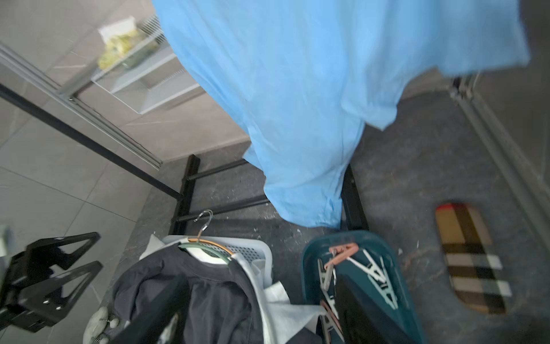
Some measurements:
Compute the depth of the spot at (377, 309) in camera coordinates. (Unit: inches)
2.6 in

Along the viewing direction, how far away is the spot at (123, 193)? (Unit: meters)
0.848 m

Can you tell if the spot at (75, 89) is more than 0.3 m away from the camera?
Yes

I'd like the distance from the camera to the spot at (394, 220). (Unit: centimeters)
40.2 cm

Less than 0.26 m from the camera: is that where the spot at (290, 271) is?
No

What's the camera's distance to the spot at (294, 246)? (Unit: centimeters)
46.9 cm

